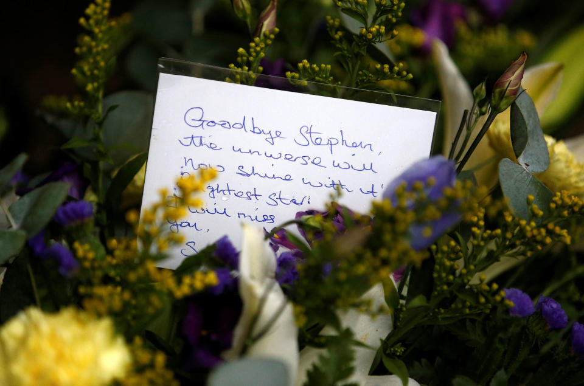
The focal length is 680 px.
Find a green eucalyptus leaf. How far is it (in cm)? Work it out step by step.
Position in the image: (528, 135)
Endpoints: (519, 94), (536, 172)
Size in pixels = √((536 − 519)² + (172 − 94)²) = 80 px
True size ≈ 2.8 cm
Depth = focal length × true size / size in pixels = 680 × 2.8 / 80 = 23.8 cm
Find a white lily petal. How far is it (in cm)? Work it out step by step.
Position in the image: (450, 91)
Endpoints: (440, 40), (446, 154)
Size in pixels = √((446 − 440)² + (154 − 40)²) = 114 px
True size ≈ 5.1 cm
Depth = focal length × true size / size in pixels = 680 × 5.1 / 114 = 30.4 cm
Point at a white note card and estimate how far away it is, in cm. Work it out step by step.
Position in the image: (274, 154)
Endpoints: (147, 163), (429, 141)
Size in pixels = √((429 − 147)² + (163 − 141)²) = 283 px
True size ≈ 10.0 cm
Depth = focal length × true size / size in pixels = 680 × 10.0 / 283 = 24.0 cm
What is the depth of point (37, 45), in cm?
44.4
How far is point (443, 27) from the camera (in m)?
0.41
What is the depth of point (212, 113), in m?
0.24
